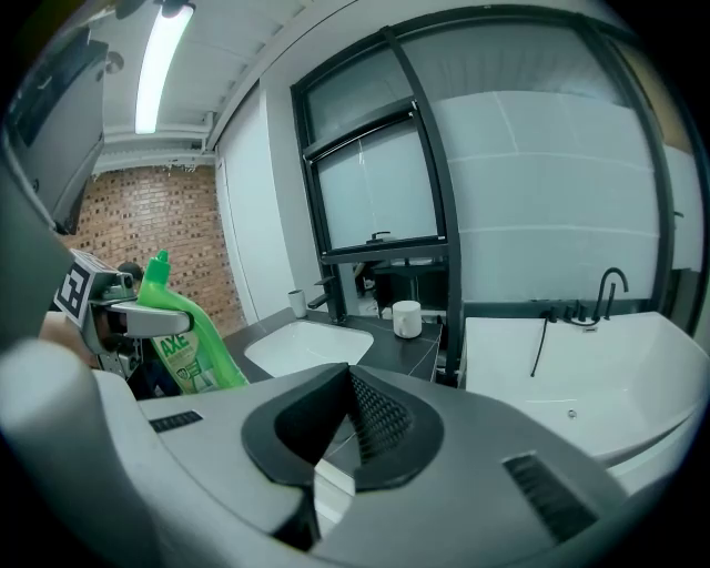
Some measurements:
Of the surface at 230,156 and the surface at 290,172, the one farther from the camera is the surface at 230,156.
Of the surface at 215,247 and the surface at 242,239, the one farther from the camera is the surface at 215,247.
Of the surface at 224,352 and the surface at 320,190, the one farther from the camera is the surface at 320,190.
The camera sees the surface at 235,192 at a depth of 1.31m.
